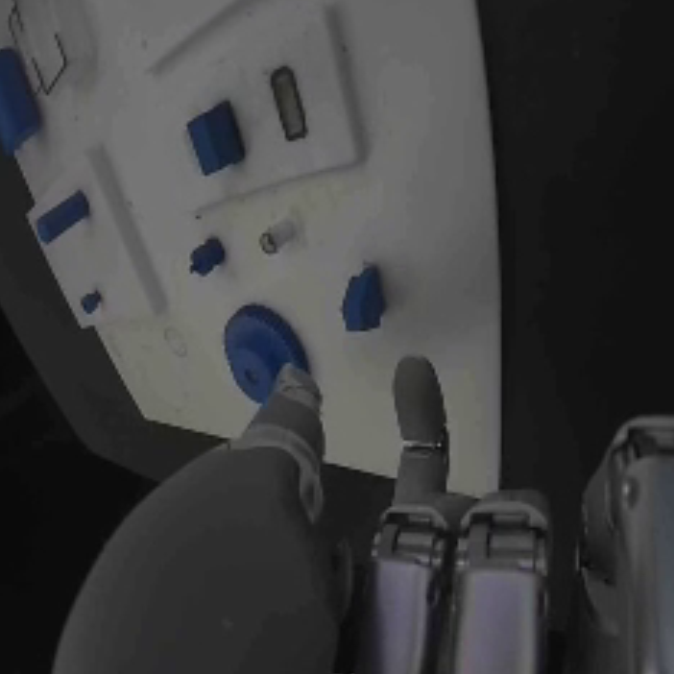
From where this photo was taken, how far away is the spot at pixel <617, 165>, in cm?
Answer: The distance from the camera to the spot at pixel <617, 165> is 12.1 cm.
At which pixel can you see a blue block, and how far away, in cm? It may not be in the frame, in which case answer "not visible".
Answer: <211, 131>, 16.6 cm
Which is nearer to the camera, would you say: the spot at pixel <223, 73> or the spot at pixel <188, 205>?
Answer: In the comparison between the spot at pixel <223, 73> and the spot at pixel <188, 205>, the closer to the camera is the spot at pixel <223, 73>.
